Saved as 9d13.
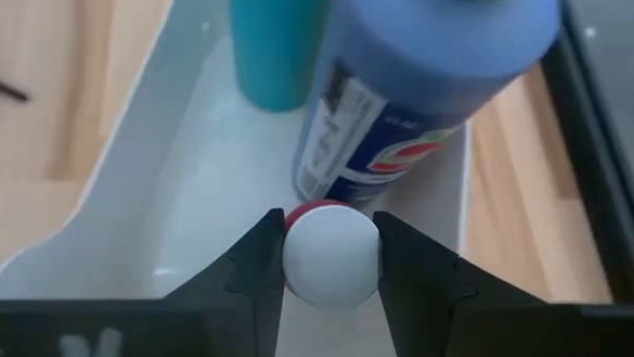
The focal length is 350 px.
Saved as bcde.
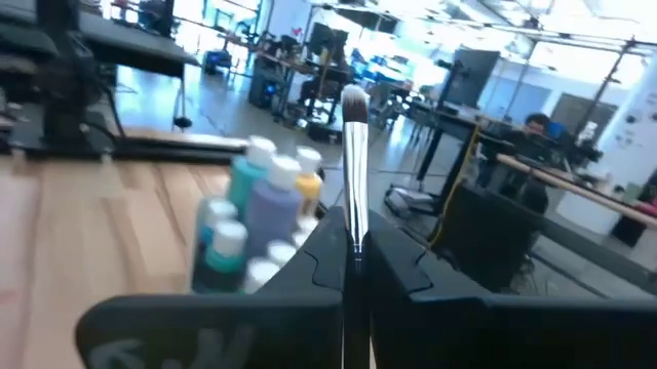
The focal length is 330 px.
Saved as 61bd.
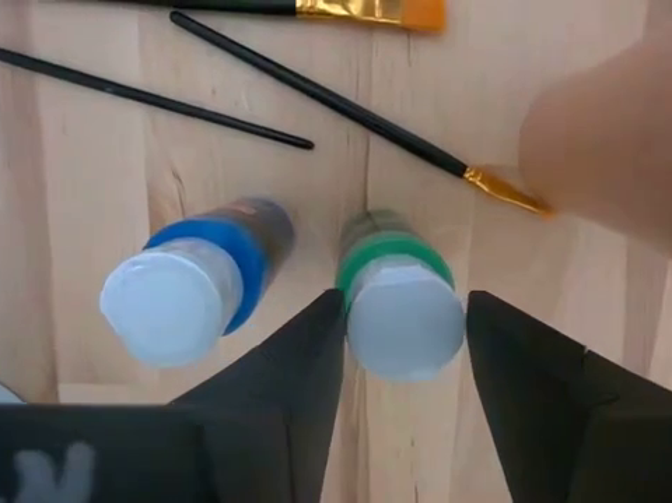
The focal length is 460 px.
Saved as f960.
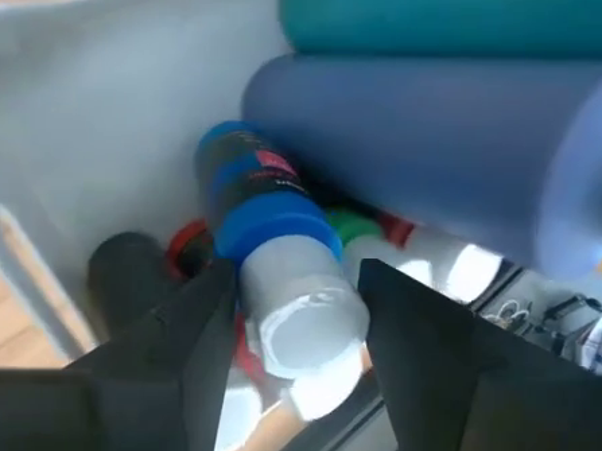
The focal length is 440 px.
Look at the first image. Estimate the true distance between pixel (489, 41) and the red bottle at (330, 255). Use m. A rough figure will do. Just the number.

0.06

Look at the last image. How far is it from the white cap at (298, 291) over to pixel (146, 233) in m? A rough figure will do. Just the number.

0.12

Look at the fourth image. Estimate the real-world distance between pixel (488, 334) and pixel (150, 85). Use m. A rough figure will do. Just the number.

0.15

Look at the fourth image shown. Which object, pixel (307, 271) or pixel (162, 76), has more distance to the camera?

pixel (162, 76)

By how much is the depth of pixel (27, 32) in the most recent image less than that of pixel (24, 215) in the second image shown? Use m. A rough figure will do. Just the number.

0.24

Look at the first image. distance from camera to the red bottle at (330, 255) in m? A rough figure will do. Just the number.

0.09

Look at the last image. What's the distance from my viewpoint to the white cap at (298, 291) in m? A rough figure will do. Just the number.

0.09

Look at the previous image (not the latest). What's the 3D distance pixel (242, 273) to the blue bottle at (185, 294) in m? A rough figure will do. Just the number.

0.02

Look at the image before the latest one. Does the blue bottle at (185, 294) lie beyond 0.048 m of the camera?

yes

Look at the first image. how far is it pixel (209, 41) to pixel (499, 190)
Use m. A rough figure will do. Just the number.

0.20

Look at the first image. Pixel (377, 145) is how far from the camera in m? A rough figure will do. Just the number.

0.10

